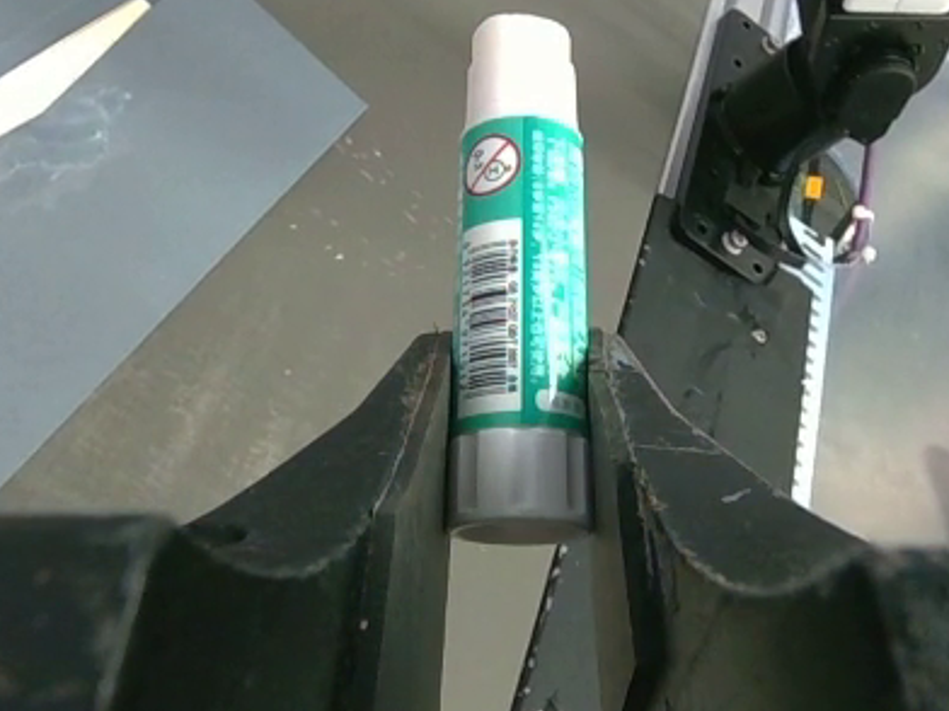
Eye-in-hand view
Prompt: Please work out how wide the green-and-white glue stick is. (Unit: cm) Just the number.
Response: 1.8

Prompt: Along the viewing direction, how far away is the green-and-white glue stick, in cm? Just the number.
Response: 12.9

